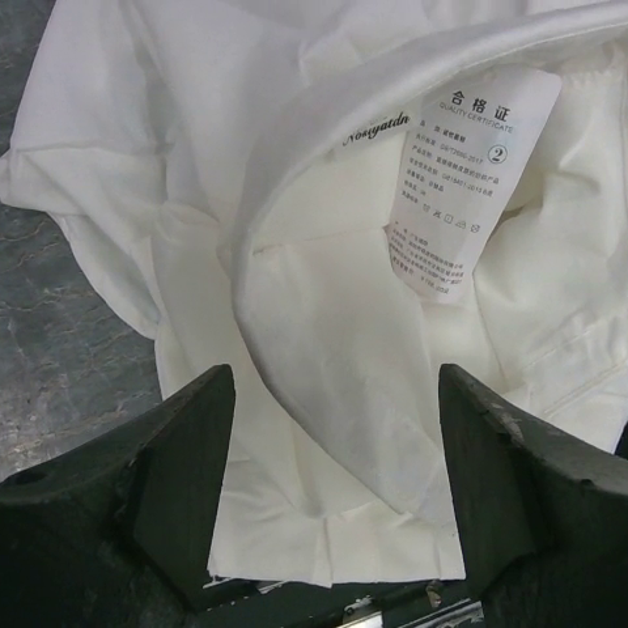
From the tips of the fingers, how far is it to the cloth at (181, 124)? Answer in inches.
Roughly 5.1 inches

